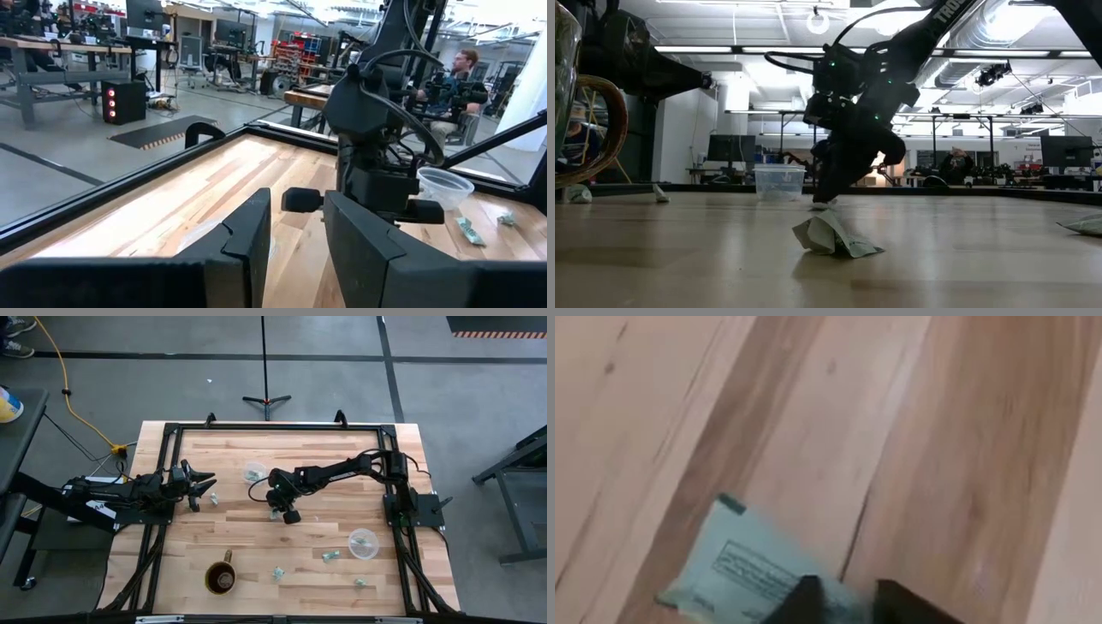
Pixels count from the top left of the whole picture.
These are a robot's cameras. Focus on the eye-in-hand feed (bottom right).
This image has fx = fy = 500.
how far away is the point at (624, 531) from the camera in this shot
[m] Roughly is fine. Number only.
0.12
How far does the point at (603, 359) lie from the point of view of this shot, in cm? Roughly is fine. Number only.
13
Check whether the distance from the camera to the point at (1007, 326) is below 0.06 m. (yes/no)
no
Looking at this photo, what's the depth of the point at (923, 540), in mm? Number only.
118
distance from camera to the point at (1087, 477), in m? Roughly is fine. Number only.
0.12
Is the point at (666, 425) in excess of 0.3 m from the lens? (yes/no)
no
